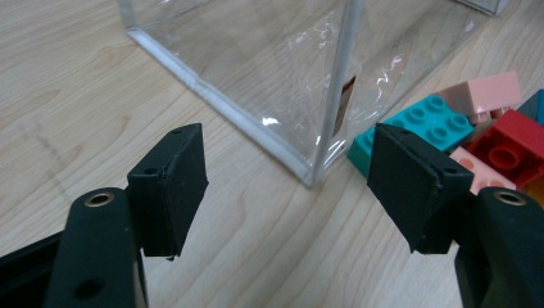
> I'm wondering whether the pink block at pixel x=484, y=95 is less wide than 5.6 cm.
yes
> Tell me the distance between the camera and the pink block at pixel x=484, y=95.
15.5 cm
